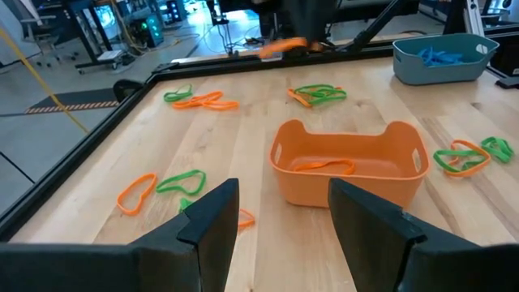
* **the orange basket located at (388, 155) sideways distance from gripper (centimeters; use signs: + is left):** -14.3
* **the orange basket depth along approach from the jaw tips (centimeters):** 20.1
